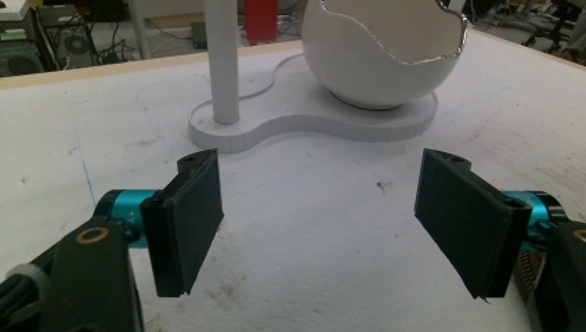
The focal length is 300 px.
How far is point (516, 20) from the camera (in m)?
3.27
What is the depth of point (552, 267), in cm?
6.5
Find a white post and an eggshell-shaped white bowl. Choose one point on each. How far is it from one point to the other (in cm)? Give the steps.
White post: pixel (223, 98), depth ≈ 22.4 cm
Eggshell-shaped white bowl: pixel (371, 72), depth ≈ 22.4 cm
Offset in the image plane ≈ 11.2 cm
Depth offset = 22.4 - 22.4 = 0.0 cm
Distance = sqrt(offset in the image plane^2 + depth offset^2) = sqrt(11.2^2 + 0.0^2) = 11.2 cm
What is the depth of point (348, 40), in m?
0.22
